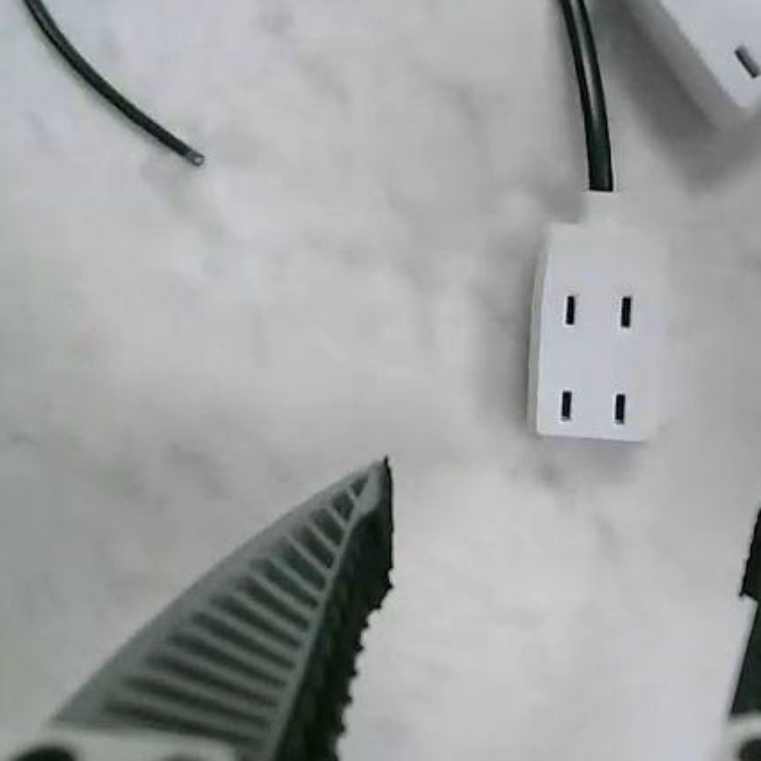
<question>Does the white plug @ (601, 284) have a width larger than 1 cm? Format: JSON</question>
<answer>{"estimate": true}</answer>
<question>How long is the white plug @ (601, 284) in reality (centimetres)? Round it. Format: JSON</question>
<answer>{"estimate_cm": 5}</answer>
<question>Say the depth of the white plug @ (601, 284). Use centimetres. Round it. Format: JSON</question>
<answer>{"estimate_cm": 18}</answer>
